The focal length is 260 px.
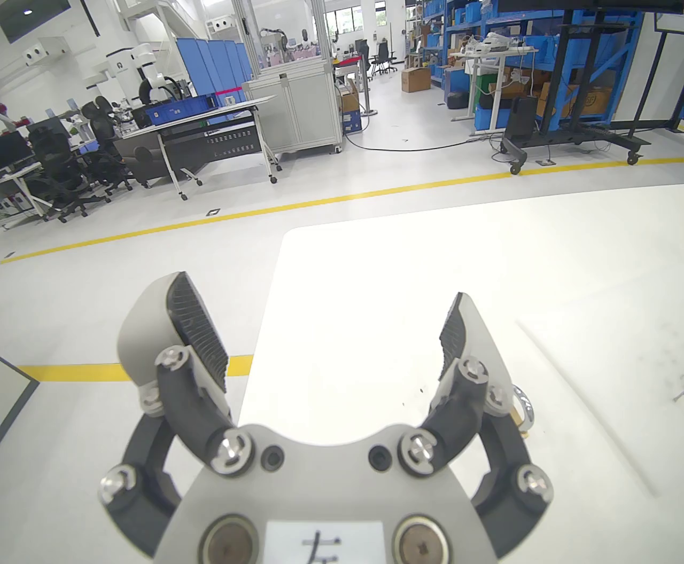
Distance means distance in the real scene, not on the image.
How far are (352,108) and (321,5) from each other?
3.980ft

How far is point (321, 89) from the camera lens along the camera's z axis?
8.696 feet

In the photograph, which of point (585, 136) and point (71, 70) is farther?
point (71, 70)

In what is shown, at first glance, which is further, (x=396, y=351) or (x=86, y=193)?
(x=86, y=193)

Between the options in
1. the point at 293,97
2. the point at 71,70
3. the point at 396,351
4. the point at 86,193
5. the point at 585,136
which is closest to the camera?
the point at 396,351

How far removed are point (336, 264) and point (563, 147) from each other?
9.852ft

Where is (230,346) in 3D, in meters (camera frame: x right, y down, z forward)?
(-0.511, 0.313, 1.251)

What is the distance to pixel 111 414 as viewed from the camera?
1091 mm

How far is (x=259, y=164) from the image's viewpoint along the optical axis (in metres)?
3.183

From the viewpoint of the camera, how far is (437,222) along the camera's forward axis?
0.476 m

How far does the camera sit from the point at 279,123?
113.40 inches

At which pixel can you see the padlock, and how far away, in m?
(521, 407), 0.247 m

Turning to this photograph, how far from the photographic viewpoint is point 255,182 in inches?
108.10

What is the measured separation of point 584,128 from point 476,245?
2.822m

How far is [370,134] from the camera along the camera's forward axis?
3.358 meters

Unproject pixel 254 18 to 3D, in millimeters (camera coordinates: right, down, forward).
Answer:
(-812, -2685, 2415)

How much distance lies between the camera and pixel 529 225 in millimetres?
430

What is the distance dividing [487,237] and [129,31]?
26.966 feet
